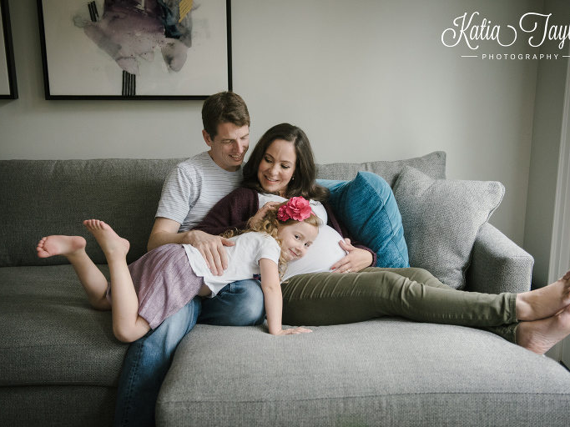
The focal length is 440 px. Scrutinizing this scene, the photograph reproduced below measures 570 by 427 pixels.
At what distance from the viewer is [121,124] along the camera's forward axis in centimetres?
230

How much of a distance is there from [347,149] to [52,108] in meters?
1.56

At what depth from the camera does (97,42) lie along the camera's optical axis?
2.17 m

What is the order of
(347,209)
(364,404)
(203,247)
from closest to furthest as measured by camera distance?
1. (364,404)
2. (203,247)
3. (347,209)

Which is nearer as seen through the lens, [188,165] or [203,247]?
[203,247]

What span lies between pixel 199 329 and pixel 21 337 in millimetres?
512

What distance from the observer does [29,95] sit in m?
2.24

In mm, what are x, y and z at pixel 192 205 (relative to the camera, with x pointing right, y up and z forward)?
(-372, 32, 1754)

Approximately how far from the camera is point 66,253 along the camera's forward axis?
1304 mm

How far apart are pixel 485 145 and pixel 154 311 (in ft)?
6.39

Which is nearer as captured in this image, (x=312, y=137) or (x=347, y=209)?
(x=347, y=209)

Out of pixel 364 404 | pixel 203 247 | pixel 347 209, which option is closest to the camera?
pixel 364 404

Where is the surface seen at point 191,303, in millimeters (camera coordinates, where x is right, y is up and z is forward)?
(-300, -290, 1400)

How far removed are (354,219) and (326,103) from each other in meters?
0.86

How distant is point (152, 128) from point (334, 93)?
985mm

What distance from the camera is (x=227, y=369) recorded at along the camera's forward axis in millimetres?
1107

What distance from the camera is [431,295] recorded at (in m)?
1.33

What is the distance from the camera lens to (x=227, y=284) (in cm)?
145

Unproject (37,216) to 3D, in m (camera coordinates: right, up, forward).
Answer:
(-1.08, -0.01, 1.91)

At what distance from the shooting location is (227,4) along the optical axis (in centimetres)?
217

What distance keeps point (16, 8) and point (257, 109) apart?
1.28 meters

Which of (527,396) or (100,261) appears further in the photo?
(100,261)

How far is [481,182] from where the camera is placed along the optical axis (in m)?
1.76
